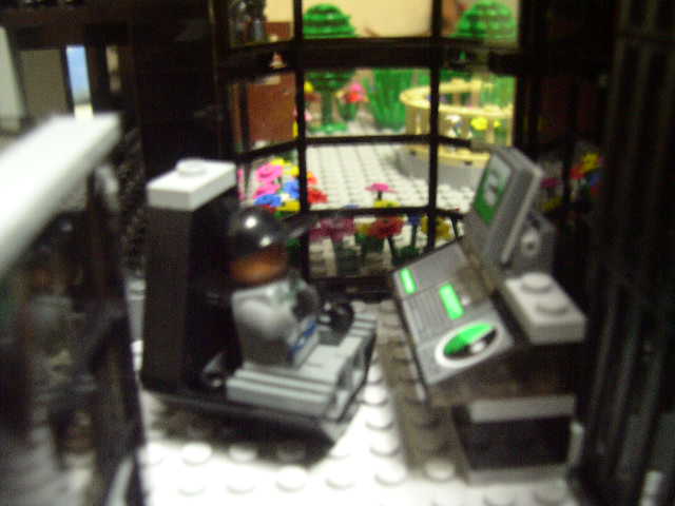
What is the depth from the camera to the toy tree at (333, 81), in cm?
36.3
